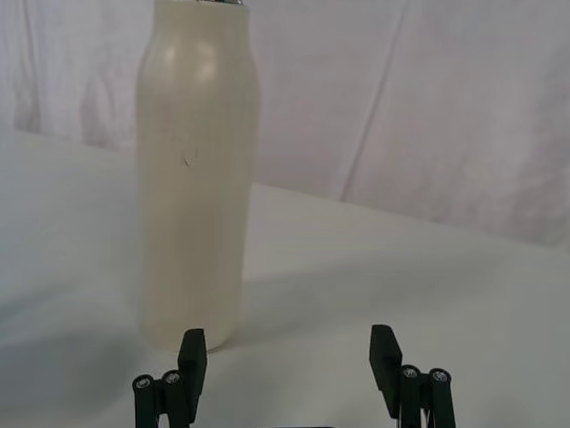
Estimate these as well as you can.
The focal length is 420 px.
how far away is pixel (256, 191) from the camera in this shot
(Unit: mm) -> Approx. 530 mm.
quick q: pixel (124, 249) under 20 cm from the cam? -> No.
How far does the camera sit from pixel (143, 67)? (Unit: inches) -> Approx. 7.9 in.
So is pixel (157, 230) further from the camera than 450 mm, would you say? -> No.
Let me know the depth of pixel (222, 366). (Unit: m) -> Approx. 0.261 m.
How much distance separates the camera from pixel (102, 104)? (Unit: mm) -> Approx. 631 mm.
